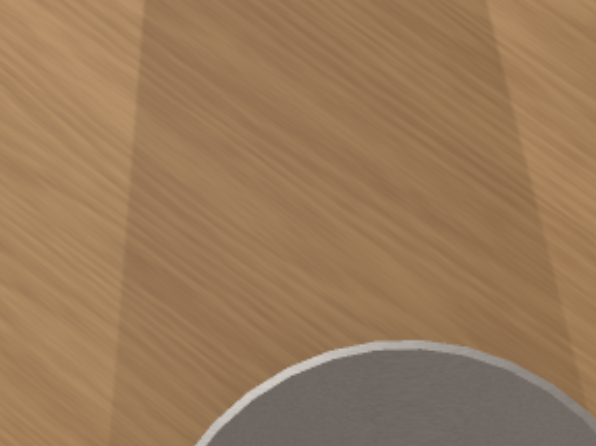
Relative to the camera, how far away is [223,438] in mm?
490

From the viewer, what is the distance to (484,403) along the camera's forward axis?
0.489 metres

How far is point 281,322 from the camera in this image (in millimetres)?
517

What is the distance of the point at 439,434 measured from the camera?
0.497 m

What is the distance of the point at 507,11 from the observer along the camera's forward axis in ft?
1.725
